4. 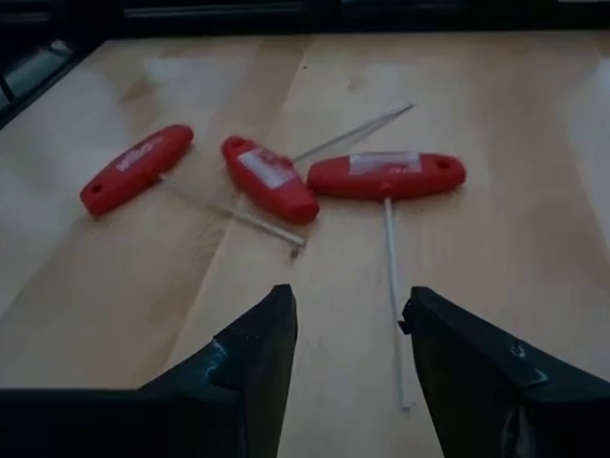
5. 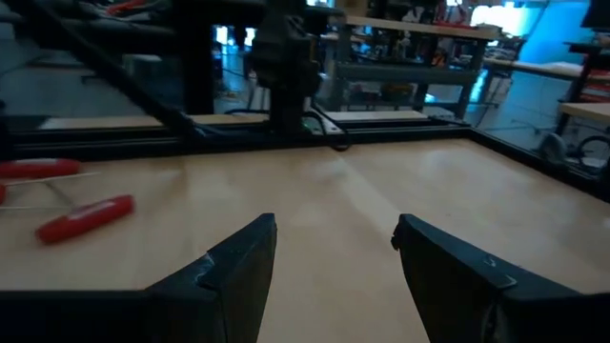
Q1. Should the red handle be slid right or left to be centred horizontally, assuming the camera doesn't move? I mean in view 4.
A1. right

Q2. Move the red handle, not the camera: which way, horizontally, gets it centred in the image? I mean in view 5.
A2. right

